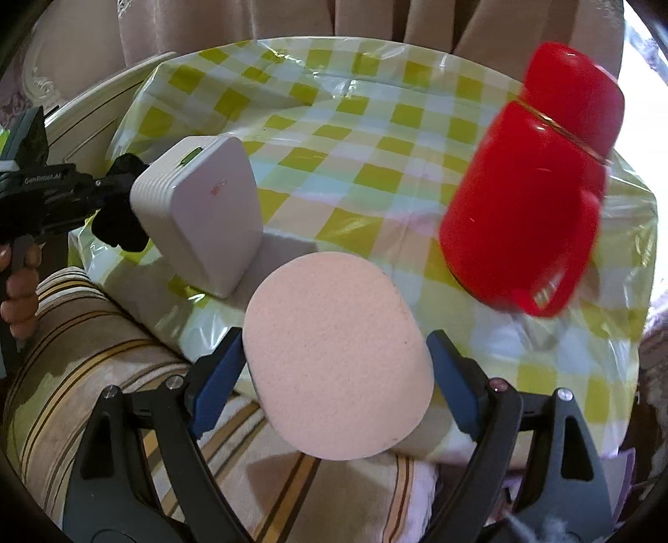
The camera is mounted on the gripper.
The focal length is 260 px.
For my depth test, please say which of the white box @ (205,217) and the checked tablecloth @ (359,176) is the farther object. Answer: The checked tablecloth.
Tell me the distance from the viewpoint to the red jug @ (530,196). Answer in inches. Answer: 5.3 inches.
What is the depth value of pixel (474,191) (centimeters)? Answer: 18.4 centimeters.
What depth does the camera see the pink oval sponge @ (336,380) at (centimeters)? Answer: 9.8 centimeters.
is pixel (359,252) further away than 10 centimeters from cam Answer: Yes.
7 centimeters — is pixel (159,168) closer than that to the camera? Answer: No.
